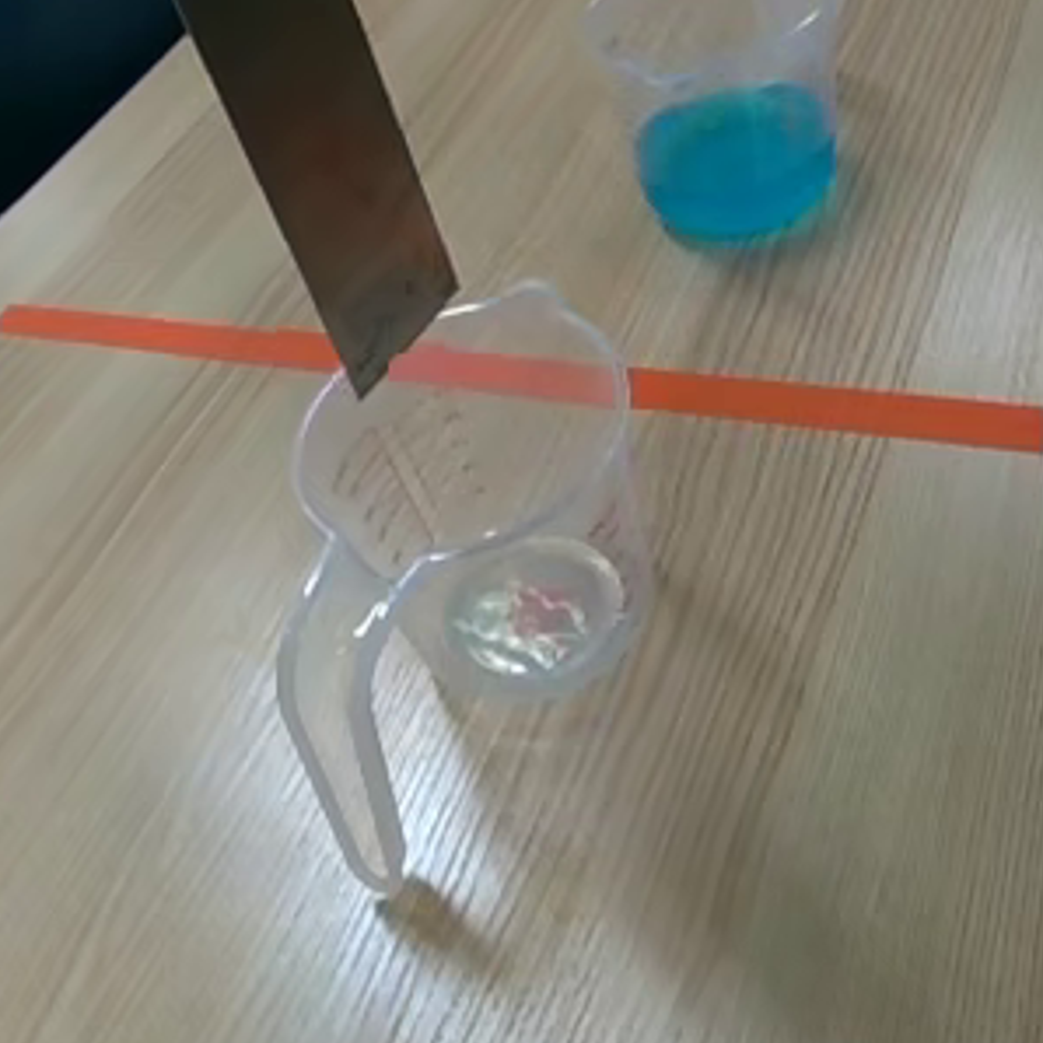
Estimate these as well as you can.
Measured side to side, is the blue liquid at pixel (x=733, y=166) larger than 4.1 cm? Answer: yes
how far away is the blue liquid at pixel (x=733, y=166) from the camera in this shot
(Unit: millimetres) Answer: roughly 506 mm
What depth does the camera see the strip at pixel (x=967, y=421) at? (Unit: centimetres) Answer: roughly 42.6 cm
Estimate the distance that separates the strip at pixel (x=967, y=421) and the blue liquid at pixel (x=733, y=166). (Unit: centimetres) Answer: roughly 13.1 cm
